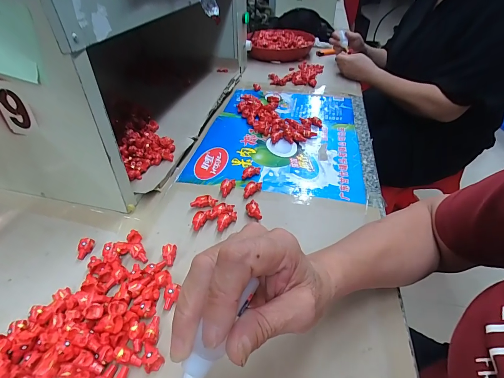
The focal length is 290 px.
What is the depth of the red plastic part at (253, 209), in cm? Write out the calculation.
Endpoints: (252, 199), (258, 220)
Actual size ≈ 3.1 cm
Size in the image = √((258 − 252)² + (220 − 199)²) = 22 px
Depth = focal length × actual size / size in the image = 290 × 3.1 / 22 = 40.9 cm
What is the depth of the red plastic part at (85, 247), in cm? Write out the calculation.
Endpoints: (89, 237), (79, 260)
Actual size ≈ 3.1 cm
Size in the image = √((89 − 79)² + (260 − 237)²) = 25 px
Depth = focal length × actual size / size in the image = 290 × 3.1 / 25 = 36.0 cm
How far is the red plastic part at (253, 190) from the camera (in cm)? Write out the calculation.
Endpoints: (243, 194), (261, 182)
Actual size ≈ 3.3 cm
Size in the image = √((261 − 243)² + (194 − 182)²) = 22 px
Depth = focal length × actual size / size in the image = 290 × 3.3 / 22 = 43.5 cm
